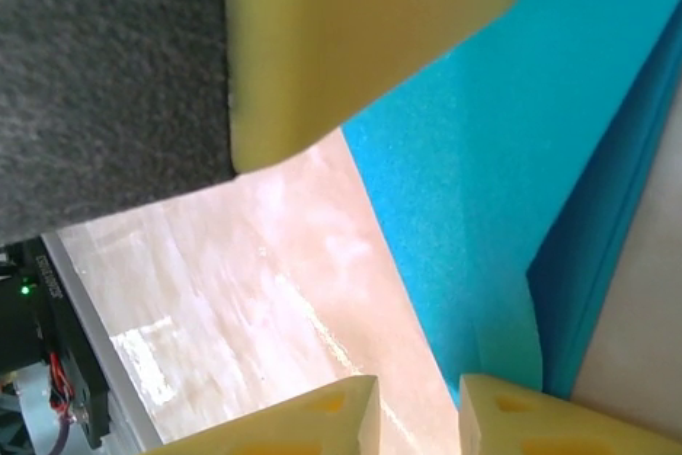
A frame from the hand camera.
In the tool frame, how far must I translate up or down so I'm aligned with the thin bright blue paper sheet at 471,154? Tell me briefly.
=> Move 3.9 centimeters up.
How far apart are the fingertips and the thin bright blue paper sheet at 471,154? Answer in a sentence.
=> Measured at the fingertips, my distance to the thin bright blue paper sheet at 471,154 is 4.1 centimeters.
